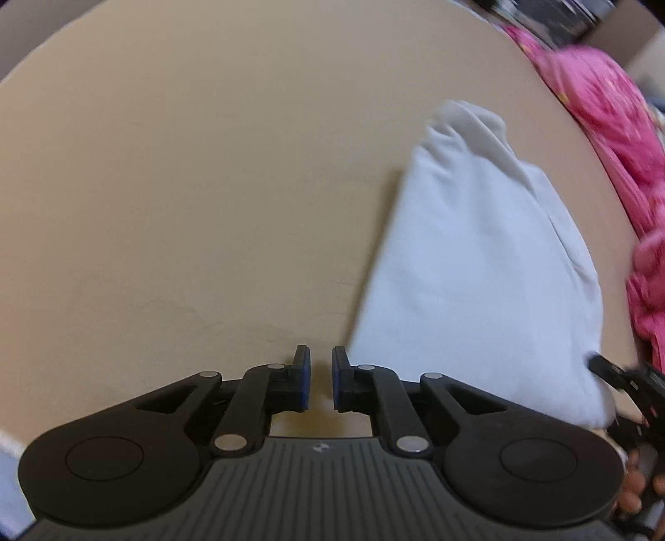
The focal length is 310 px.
Q: If I'm looking through this camera, how far away is the tan desk at (x=175, y=175)? Report lengths in m.
A: 0.192
Q: Give the depth of the surface at (x=222, y=343) relative to the camera. Report lengths in m.
A: 0.162
Q: is the surface at (x=296, y=407) behind the surface at (x=369, y=239) depth-wise
A: No
Q: What is the true 3D distance from the tan desk at (x=175, y=175) to the surface at (x=532, y=70)? Report lengths in m.
A: 1.169
Q: From this vantage point, how far off is the surface at (x=259, y=294)? Report lengths in m.
A: 0.178
Q: How far away does the surface at (x=415, y=347) sit from the point where this was shot? Report lengths in m.
A: 0.184
